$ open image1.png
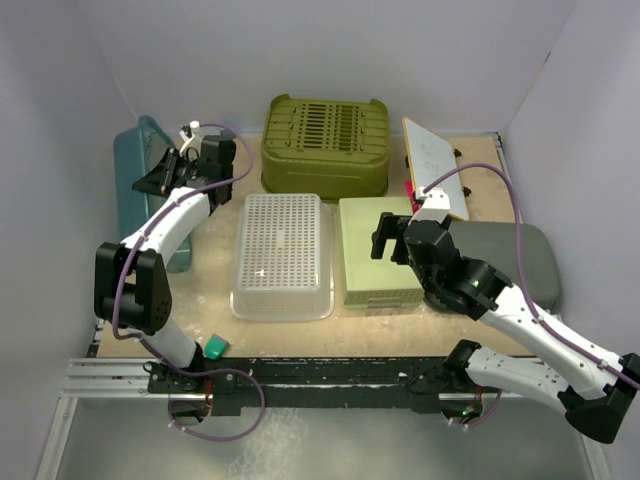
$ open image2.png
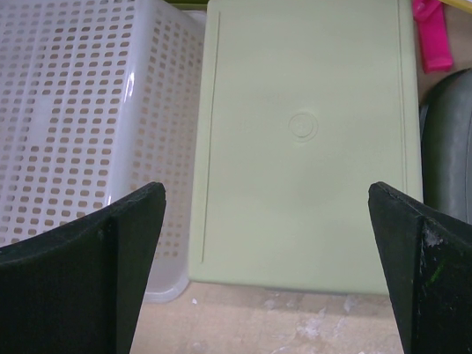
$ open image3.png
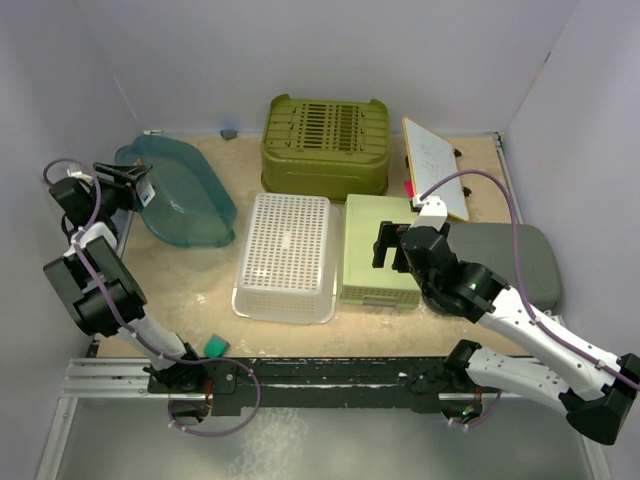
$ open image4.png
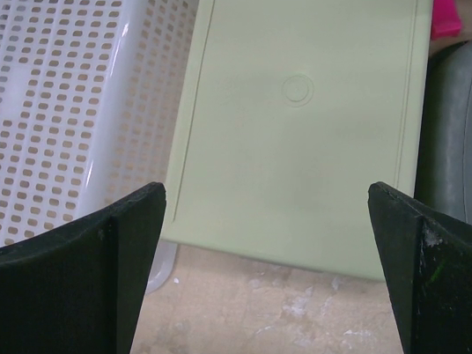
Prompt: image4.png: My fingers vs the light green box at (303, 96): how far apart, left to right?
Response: Right by 28 mm.

